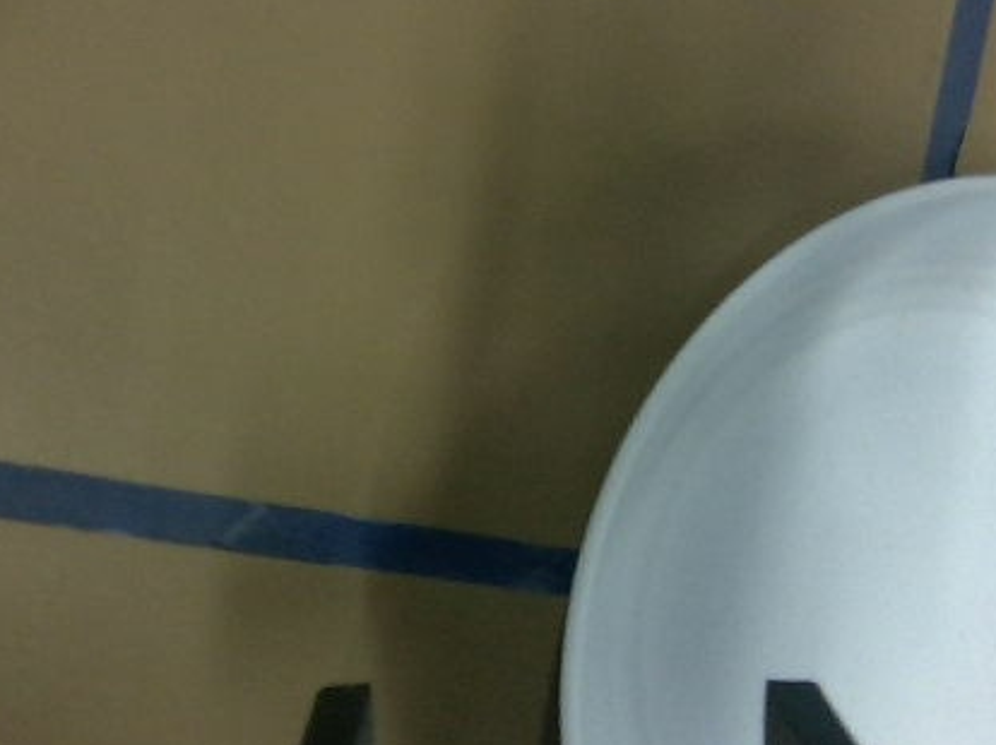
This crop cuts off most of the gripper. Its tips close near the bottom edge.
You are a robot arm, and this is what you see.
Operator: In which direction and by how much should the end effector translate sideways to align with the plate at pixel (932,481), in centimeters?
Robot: 8.7cm right
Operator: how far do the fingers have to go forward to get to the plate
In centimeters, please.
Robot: 8.9cm
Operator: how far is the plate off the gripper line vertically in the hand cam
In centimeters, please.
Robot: 1.6cm up
